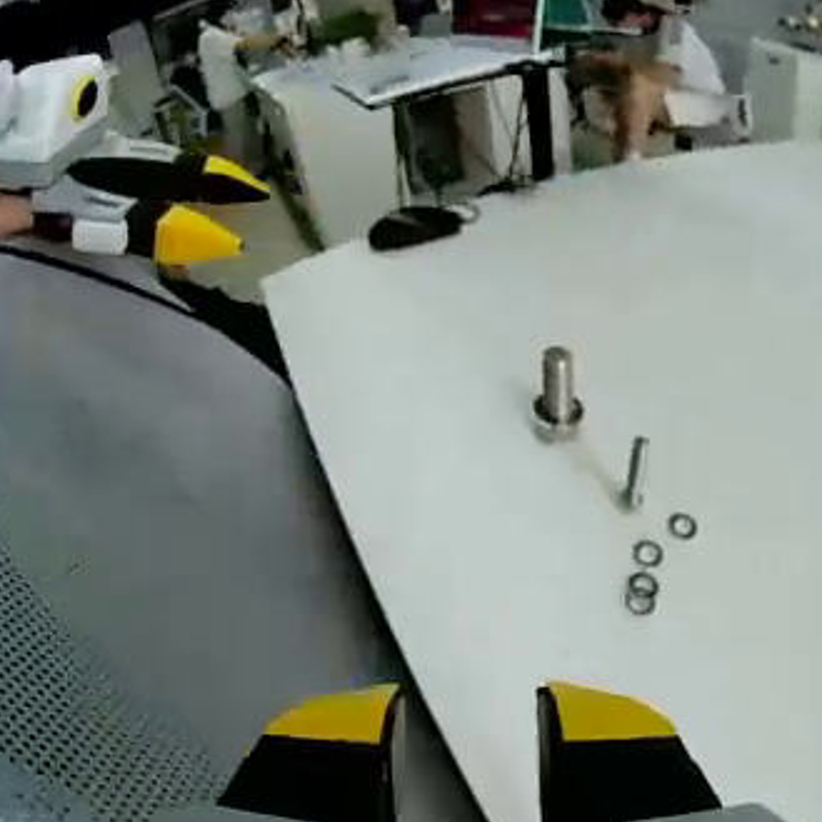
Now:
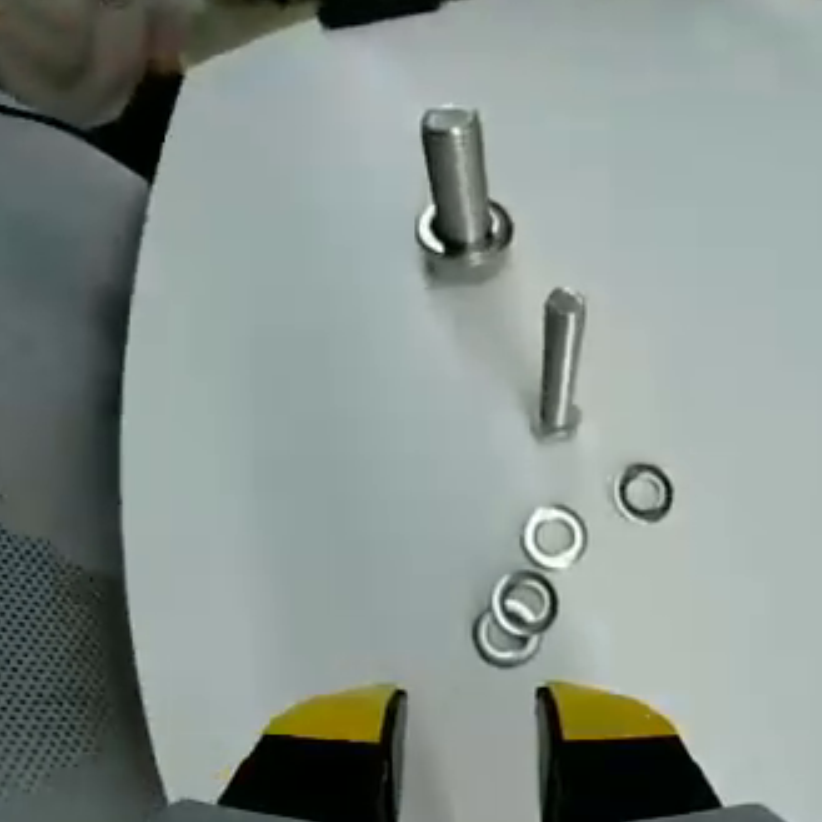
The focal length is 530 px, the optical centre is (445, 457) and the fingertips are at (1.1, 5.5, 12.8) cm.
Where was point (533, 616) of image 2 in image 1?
[630, 625]
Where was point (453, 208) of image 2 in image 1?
[555, 400]
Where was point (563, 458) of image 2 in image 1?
[637, 517]
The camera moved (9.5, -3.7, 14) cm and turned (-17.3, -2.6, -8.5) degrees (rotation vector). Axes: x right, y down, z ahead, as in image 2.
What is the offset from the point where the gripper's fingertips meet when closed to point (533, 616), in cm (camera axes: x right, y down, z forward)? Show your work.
Match in image 1: (630, 625)
Lens distortion: too large to triangulate
Depth by eye ≈ 14.7 cm
Right of the camera ≈ 2.6 cm
Down from the camera ≈ 4.6 cm
Offset = (right, down, depth) - fingertips = (2.6, 4.6, 14.7) - (1.1, 5.5, 12.8) = (1.5, -0.9, 1.9) cm
Between the fingers? no
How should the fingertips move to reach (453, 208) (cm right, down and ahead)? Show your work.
Match in image 1: (555, 400)
Lens distortion: significant, but it mostly cancels in the depth
Without the rotation = (555, 400) rotated by (17.3, 2.6, 8.5) degrees = (611, 247)
Disparity in x = 611 - 453 = 158 px
Pixels from centre = 611 - 445 = 166 px
Depth = (focal length · move right - pixels from centre · move ahead) / disparity = (530 · 9.5 - 166 · 14) / 158 = (5035 - 2324) / 158 = 2711 / 158 = 17.2 cm
Right of the camera ≈ 0.3 cm
Down from the camera ≈ -8.8 cm
Offset = (right, down, depth) - fingertips = (0.3, -8.8, 17.2) - (1.1, 5.5, 12.8) = (-0.8, -14.3, 4.4) cm
Between the fingers? no
